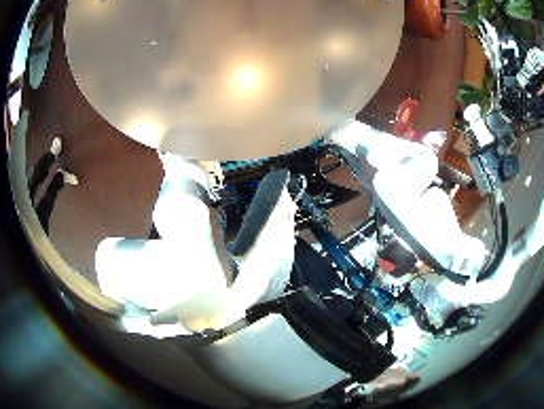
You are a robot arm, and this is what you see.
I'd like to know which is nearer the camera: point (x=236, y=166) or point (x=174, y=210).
Point (x=174, y=210).
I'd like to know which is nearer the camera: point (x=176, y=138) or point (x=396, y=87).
Point (x=176, y=138).
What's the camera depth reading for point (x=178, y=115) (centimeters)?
22.9 cm.
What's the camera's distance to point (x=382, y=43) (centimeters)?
20.0 cm.
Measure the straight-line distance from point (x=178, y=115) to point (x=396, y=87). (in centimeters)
211.4 cm.
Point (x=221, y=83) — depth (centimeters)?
20.9 cm.
